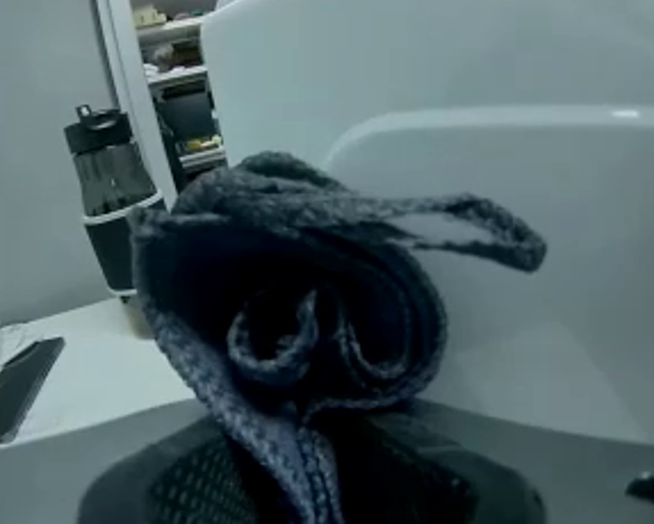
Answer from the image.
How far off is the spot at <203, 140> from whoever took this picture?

Somewhere near 104.9 inches.

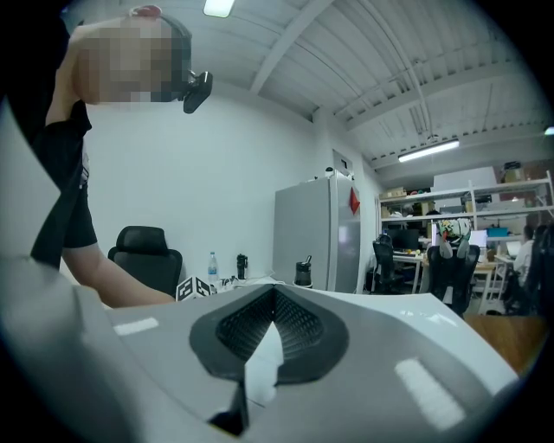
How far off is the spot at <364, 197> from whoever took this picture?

Somewhere near 70.2 inches.

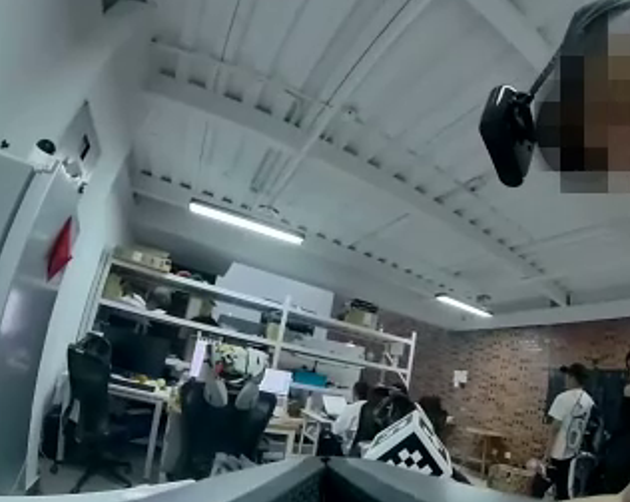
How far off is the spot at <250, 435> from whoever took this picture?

Somewhere near 55.8 inches.

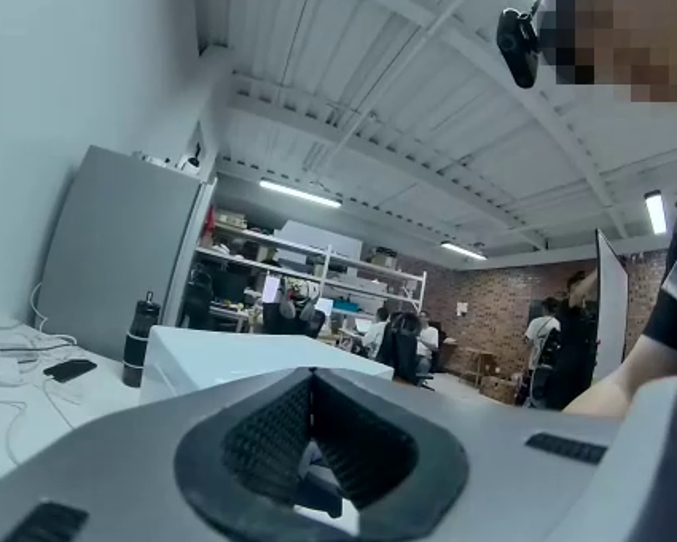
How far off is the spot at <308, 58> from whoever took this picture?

Somewhere near 59.2 inches.

